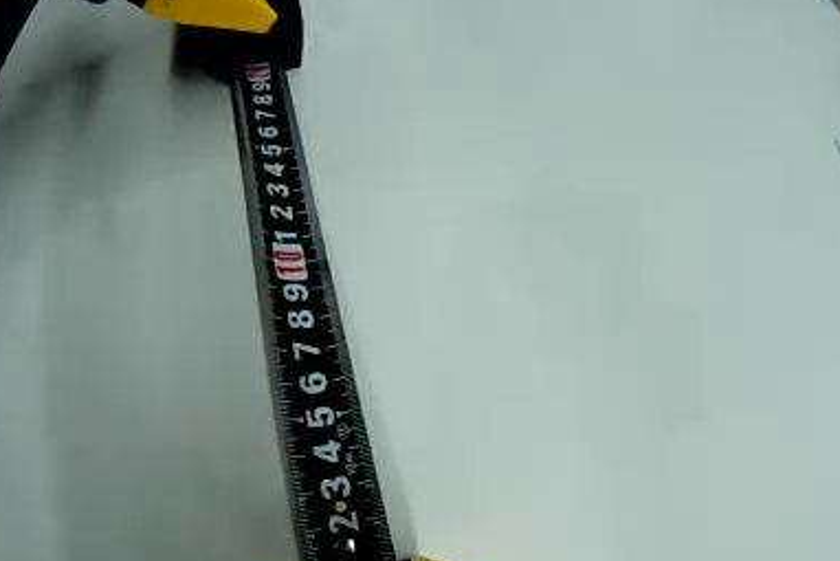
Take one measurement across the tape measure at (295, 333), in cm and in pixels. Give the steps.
Real size: about 2.1 cm
Opposite edges: (266, 340), (338, 324)
Apparent size = sqrt((338 - 266)^2 + (340 - 324)^2) = 74 px
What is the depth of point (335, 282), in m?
0.153
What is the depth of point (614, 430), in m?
0.134
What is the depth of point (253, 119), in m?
0.155
